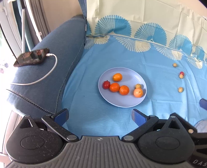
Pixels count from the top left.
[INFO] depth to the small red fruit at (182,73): 415 millimeters
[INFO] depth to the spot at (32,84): 223 millimeters
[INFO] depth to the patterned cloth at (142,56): 506 millimeters
